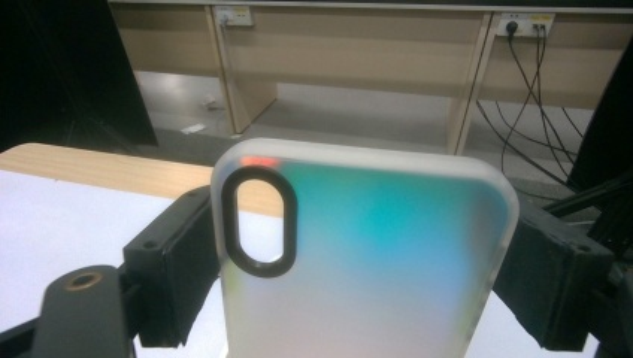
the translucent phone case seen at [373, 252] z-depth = 0.08m
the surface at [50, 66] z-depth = 1.20m
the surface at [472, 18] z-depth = 1.24m
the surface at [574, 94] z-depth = 1.29m
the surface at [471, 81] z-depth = 1.37m
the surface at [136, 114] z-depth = 1.39m
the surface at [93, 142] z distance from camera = 1.39m
